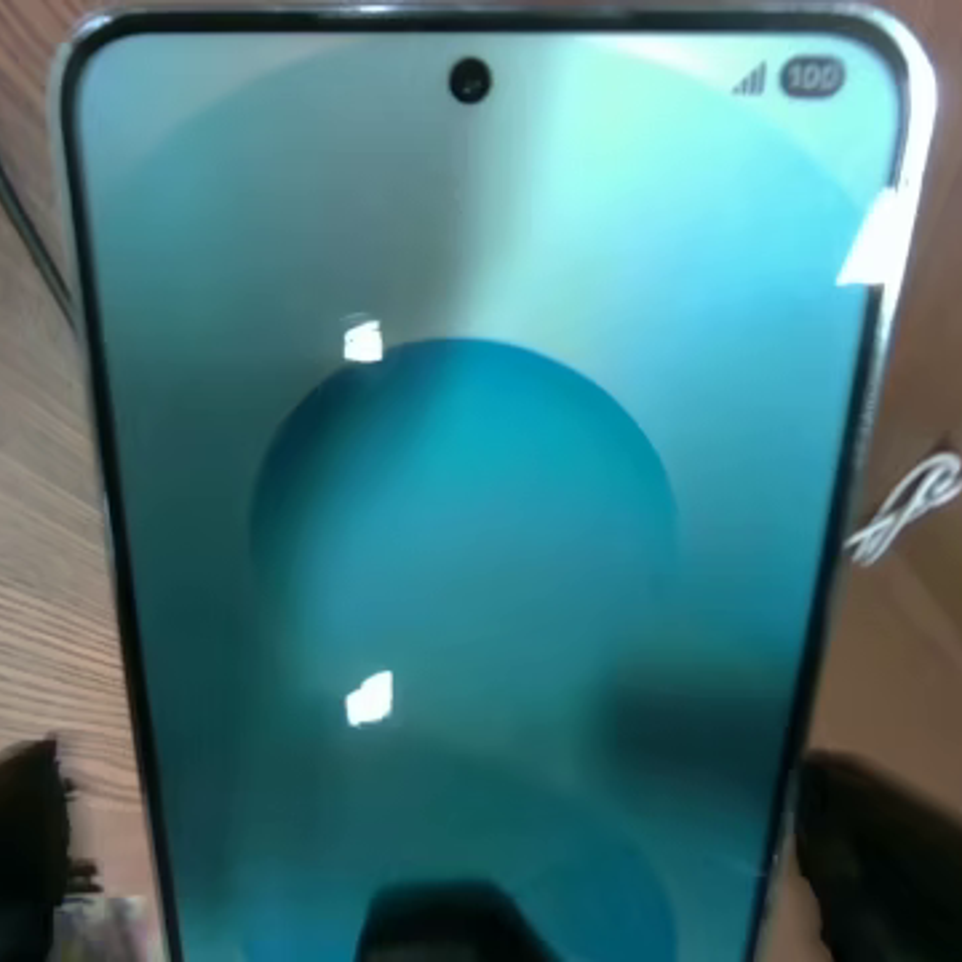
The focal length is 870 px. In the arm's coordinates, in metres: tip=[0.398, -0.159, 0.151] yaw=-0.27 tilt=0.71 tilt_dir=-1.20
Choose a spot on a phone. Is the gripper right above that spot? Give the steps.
Phone: pixel (490, 249)
Going straight down, the gripper lands at: (439, 789)
Error right in the image ~ 0.019 m
Error up in the image ~ 0.049 m
Image right, in the arm's axes = (cos(yaw), sin(yaw)) = (cos(-0.27), sin(-0.27)) = (0.964, -0.267)
Image up, in the arm's axes = (-sin(yaw), cos(yaw)) = (0.267, 0.964)
Move = error right * image right + error up * image up = 0.019 * (0.964, -0.267) + 0.049 * (0.267, 0.964) = (0.031, 0.042) m
Target = tip + move = (0.398, -0.159) + (0.031, 0.042) = (0.429, -0.117) m
Distance to move = sqrt(0.031**2 + 0.042**2) = 0.052 m
Lined up (within 0.02 m)? 0.052 >= 0.02, so no
